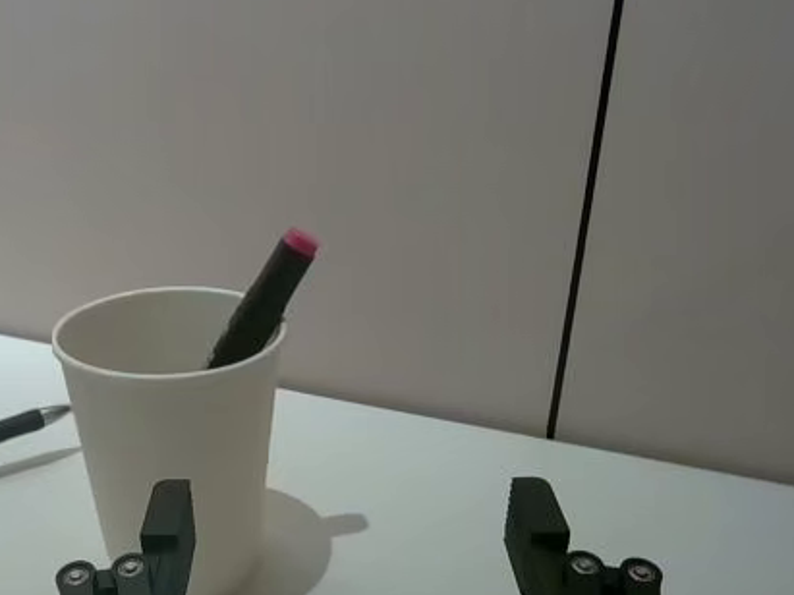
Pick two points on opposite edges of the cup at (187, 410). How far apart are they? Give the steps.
Actual size ≈ 13.0 cm
Endpoints: (155, 288), (236, 589)
Size in pixels = sqrt((236 - 155)^2 + (589 - 288)^2) = 312 px
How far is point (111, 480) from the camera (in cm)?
27.9
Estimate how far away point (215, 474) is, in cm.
27.7
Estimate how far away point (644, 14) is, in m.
0.343
